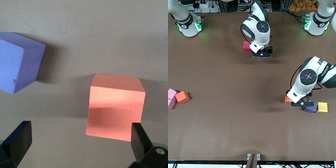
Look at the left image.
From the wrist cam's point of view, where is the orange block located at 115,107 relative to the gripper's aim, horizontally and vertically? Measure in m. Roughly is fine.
Right 0.04 metres; up 0.02 metres.
